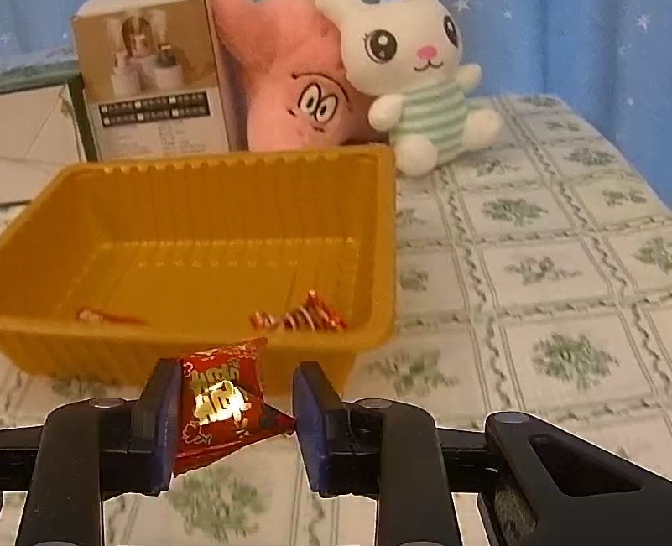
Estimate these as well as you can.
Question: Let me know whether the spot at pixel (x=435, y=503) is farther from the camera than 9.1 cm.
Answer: no

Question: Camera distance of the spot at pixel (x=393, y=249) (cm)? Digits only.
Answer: 35.7

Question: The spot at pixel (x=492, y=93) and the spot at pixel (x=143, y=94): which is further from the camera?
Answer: spot at pixel (x=492, y=93)

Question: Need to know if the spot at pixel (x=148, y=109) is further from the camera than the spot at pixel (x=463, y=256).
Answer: yes

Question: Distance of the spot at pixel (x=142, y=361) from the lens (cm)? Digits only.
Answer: 34.3

